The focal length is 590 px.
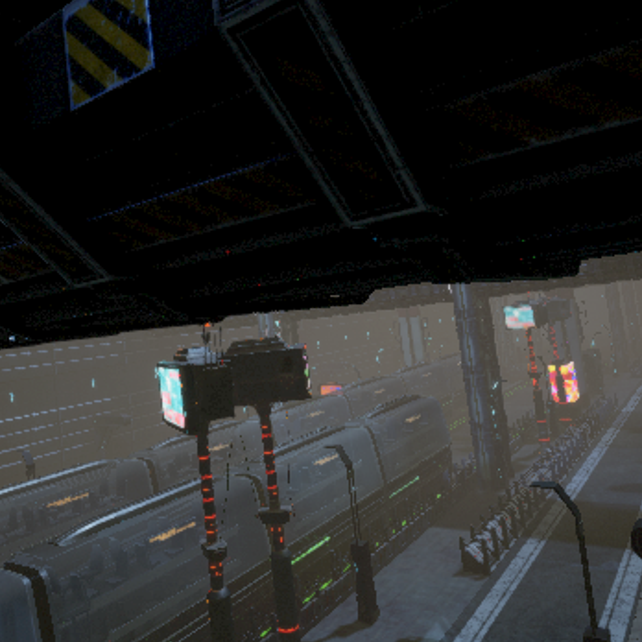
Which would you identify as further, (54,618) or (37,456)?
(37,456)

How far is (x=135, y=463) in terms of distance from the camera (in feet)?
84.1

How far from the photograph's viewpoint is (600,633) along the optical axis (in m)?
13.7

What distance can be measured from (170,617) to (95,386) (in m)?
29.0

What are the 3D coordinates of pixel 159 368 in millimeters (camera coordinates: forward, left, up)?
(14882, 4120, -1166)

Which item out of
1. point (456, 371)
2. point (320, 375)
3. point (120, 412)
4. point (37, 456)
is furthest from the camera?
point (320, 375)

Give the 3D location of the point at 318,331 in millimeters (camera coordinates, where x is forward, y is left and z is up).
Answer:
(67948, 433, -1004)

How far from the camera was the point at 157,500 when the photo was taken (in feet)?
59.9

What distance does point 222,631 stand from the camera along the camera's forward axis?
550 inches

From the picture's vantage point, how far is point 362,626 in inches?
782

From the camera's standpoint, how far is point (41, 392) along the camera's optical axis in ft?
130

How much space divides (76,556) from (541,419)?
2796 cm

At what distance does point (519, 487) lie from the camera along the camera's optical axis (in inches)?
1270

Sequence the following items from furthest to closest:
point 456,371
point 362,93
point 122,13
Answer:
point 456,371 → point 122,13 → point 362,93

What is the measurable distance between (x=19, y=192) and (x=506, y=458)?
35.0 meters

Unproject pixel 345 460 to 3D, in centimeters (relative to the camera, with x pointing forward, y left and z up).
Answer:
(2019, -79, -460)

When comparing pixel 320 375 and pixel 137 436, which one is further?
pixel 320 375

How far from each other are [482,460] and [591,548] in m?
8.50

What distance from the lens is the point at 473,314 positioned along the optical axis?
3185cm

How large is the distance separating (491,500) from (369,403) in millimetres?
13260

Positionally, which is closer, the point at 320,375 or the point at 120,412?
the point at 120,412

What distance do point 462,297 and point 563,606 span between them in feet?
52.7

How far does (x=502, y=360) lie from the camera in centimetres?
8153
